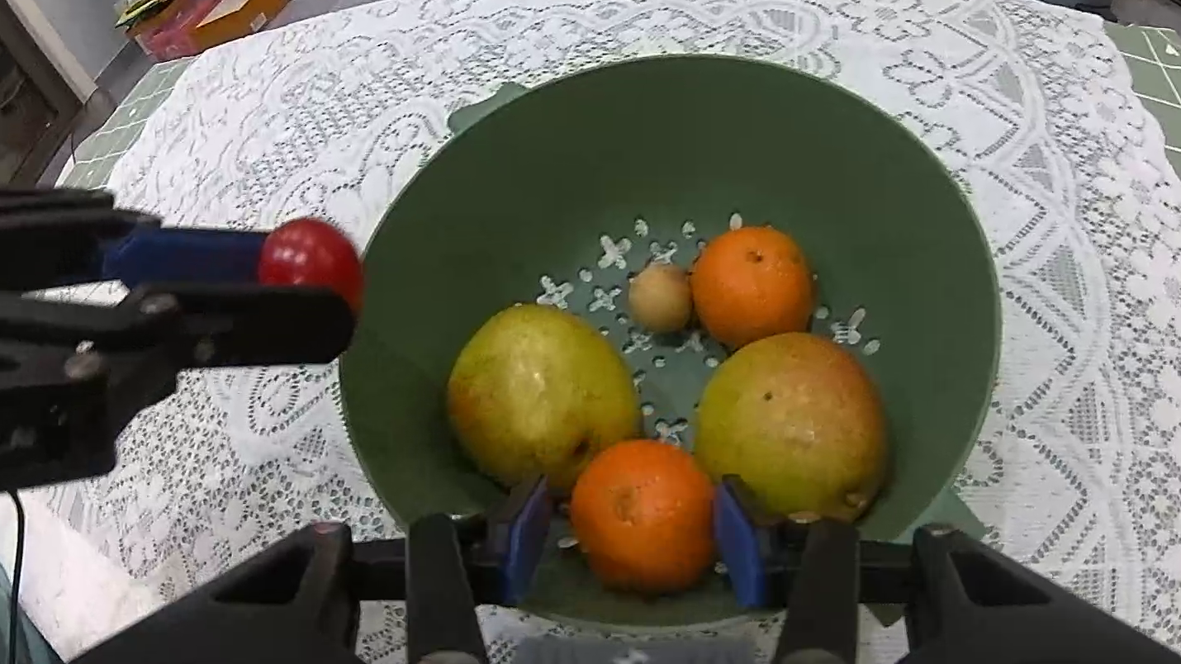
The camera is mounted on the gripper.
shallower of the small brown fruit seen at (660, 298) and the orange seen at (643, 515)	the orange
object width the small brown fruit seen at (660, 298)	1.0 inches
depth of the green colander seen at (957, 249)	6.7 inches
